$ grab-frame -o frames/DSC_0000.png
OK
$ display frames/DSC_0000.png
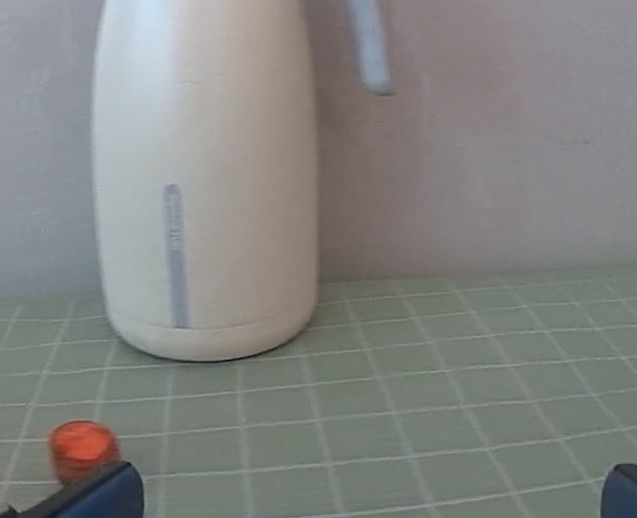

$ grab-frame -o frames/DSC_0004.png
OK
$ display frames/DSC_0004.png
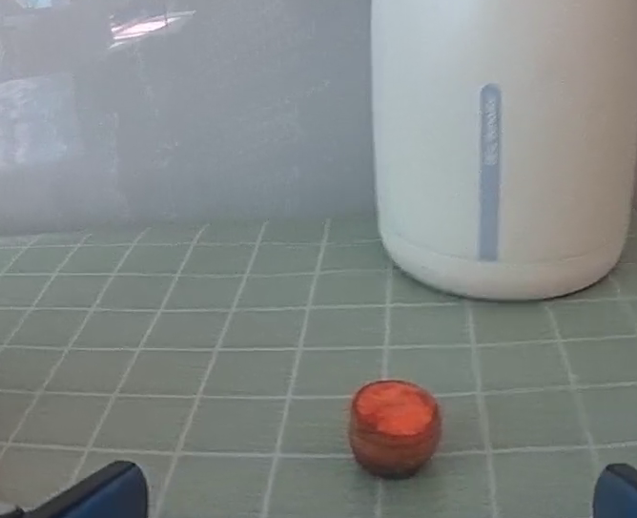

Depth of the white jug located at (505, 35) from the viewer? It's roughly 26.5 cm from the lens.
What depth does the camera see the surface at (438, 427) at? Looks like 21.5 cm.
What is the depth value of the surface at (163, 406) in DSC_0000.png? About 34.2 cm from the camera.
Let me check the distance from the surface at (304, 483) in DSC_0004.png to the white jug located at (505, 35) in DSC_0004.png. approx 18.4 cm
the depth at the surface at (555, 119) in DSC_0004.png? The surface at (555, 119) in DSC_0004.png sits about 27.4 cm away.
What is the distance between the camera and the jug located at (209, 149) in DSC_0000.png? It's about 34.5 cm away.
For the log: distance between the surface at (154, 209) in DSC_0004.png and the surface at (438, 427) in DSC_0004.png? Roughly 29.7 cm in a straight line.
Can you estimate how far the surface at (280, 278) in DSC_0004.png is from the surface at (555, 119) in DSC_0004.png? I'd say 15.5 cm.
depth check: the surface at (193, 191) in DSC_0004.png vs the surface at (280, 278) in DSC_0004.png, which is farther It's the surface at (193, 191) in DSC_0004.png.
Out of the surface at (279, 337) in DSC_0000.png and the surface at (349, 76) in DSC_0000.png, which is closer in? That would be the surface at (279, 337) in DSC_0000.png.
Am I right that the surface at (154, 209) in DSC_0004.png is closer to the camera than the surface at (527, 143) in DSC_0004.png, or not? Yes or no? no
